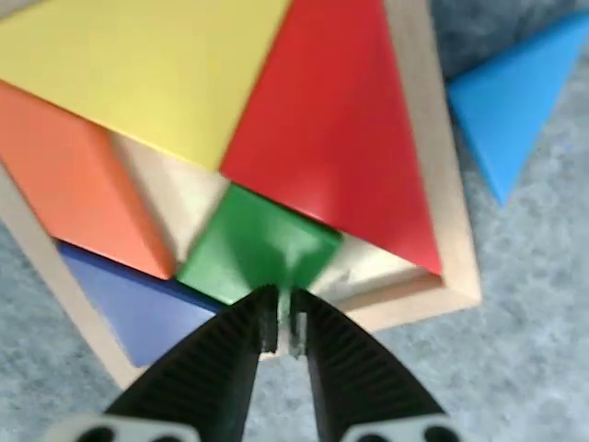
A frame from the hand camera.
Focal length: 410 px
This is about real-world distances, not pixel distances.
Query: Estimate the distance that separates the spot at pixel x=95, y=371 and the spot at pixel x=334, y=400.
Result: 104 millimetres or so.
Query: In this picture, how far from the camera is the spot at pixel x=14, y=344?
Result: The camera is 145 millimetres from the spot at pixel x=14, y=344.
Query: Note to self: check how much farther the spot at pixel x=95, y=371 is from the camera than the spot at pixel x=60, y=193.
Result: 39 millimetres behind.
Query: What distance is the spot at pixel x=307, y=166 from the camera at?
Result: 103 millimetres or so.
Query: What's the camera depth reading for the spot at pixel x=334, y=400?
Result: Roughly 86 millimetres from the viewpoint.
